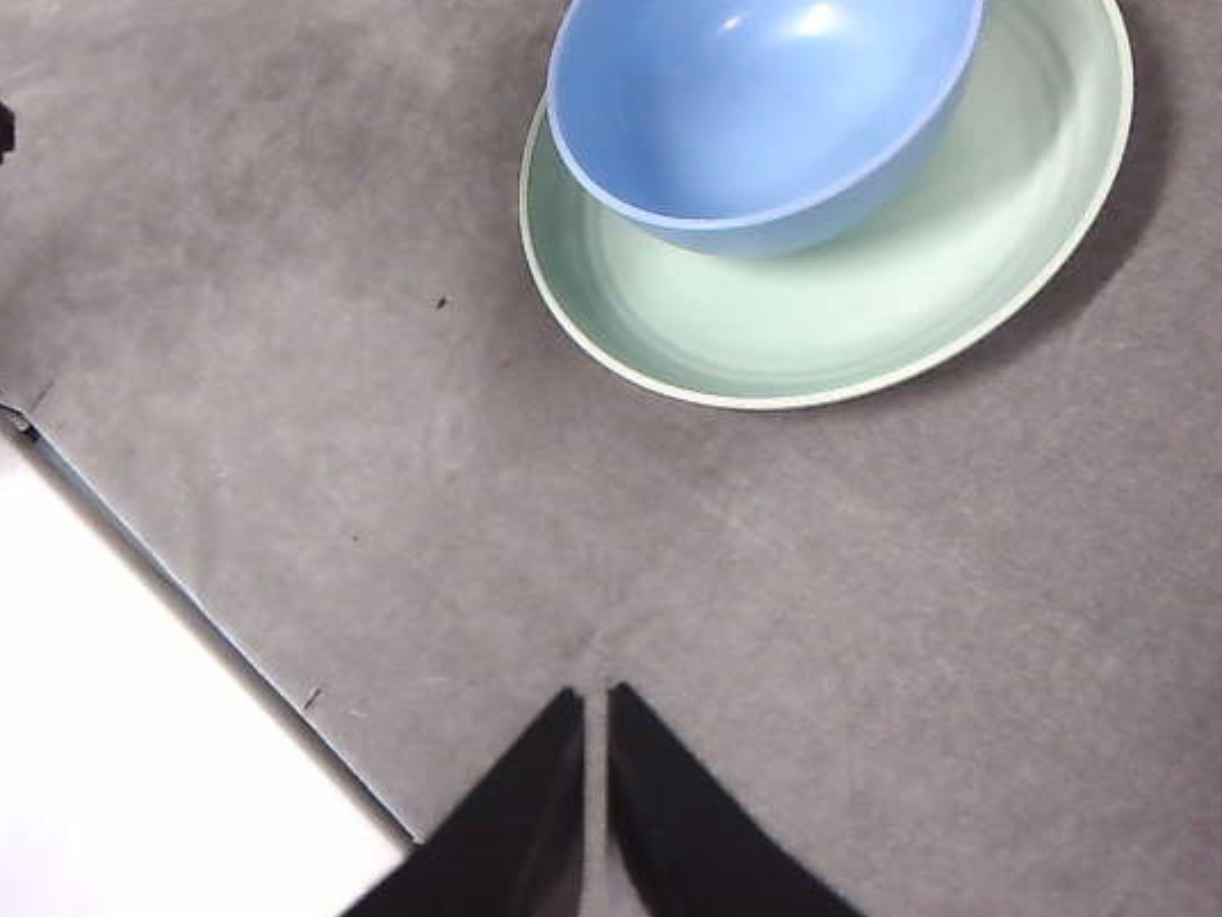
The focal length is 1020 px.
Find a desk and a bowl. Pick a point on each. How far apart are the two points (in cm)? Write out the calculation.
Desk: pixel (983, 617), depth ≈ 29.3 cm
Bowl: pixel (767, 67), depth ≈ 36.9 cm
Offset across the image ≈ 19.3 cm
Depth offset = 36.9 - 29.3 = 7.6 cm
Total distance = sqrt(offset across the image^2 + depth offset^2) = sqrt(19.3^2 + 7.6^2) = 20.7 cm
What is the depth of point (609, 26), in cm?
35.4
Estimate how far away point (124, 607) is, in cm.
41.6
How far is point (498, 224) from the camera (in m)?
0.409
